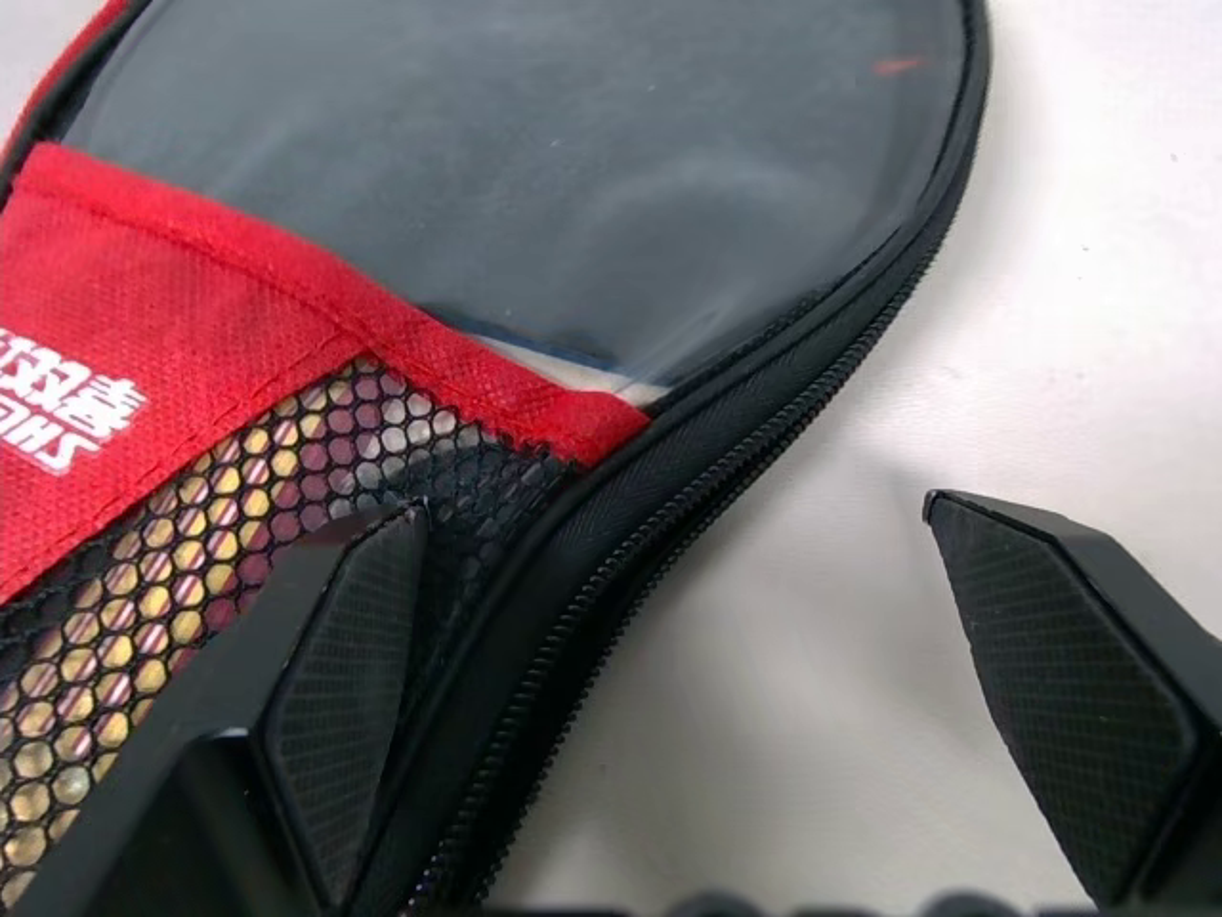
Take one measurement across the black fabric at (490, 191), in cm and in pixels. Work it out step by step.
Actual size: about 12.2 cm
Edge pixels: (201, 191), (919, 191)
Apparent size = 919 - 201 = 718 px
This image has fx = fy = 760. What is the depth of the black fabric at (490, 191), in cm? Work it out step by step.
Distance = focal length * actual size / apparent size = 760 * 12.2 / 718 = 12.9 cm
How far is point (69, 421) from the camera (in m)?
0.111
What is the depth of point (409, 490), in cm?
10.3
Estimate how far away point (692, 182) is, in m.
0.124
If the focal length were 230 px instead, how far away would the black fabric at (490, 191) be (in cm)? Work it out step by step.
Distance = focal length * actual size / apparent size = 230 * 12.2 / 718 = 3.9 cm
